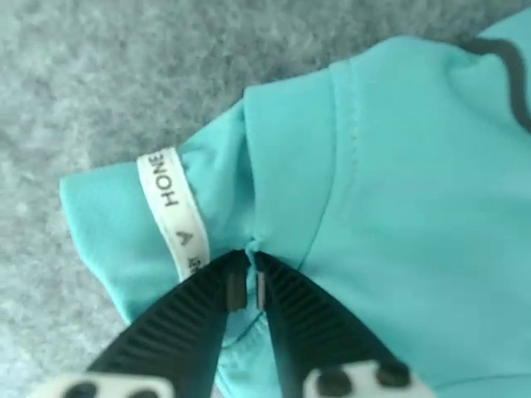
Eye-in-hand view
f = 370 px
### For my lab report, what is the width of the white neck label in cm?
1.1 cm

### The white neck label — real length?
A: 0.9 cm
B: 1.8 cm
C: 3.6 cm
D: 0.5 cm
C

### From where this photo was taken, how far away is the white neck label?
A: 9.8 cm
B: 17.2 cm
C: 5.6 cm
A

